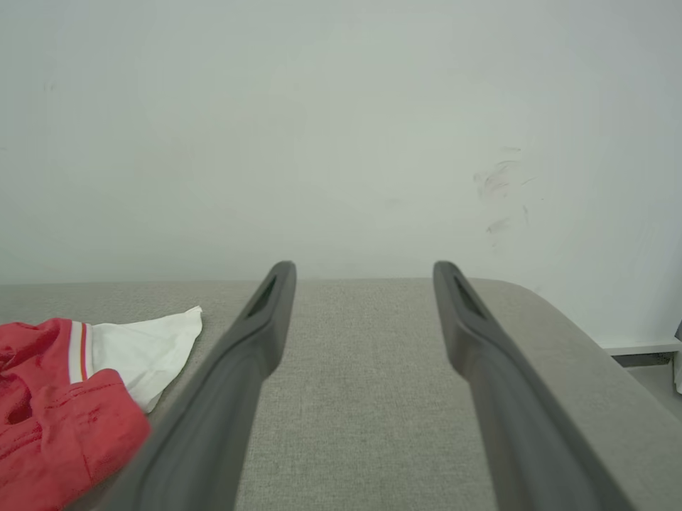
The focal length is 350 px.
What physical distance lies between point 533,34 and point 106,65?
0.665m

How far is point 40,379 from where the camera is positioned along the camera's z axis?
267 millimetres

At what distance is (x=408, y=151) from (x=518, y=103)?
0.657 ft

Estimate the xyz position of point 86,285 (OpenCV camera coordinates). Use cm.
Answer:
(-33.7, 4.0, 47.0)

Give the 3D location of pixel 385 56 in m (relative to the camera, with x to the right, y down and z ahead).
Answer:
(0.070, -0.312, 0.529)

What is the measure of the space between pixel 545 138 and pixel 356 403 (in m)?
0.565

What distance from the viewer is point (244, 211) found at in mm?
625

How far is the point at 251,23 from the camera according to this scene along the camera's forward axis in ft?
1.676

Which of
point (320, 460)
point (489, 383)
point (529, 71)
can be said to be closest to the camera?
point (489, 383)

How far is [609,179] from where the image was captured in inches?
24.22

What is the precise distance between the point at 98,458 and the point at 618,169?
82.6cm

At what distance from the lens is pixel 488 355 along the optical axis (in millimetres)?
75

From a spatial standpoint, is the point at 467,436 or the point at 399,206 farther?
the point at 399,206

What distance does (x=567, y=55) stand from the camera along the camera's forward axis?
52.8cm

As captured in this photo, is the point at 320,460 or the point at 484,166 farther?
the point at 484,166

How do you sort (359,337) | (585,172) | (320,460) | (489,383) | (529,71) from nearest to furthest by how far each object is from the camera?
(489,383)
(320,460)
(359,337)
(529,71)
(585,172)

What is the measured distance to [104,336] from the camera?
0.335 m

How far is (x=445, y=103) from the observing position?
0.557 m

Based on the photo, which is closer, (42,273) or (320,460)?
(320,460)

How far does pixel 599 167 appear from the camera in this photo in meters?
0.604

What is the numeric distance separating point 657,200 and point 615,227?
0.312ft

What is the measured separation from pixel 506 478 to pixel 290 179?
0.581 m

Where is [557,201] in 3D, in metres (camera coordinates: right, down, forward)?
(0.413, -0.104, 0.630)
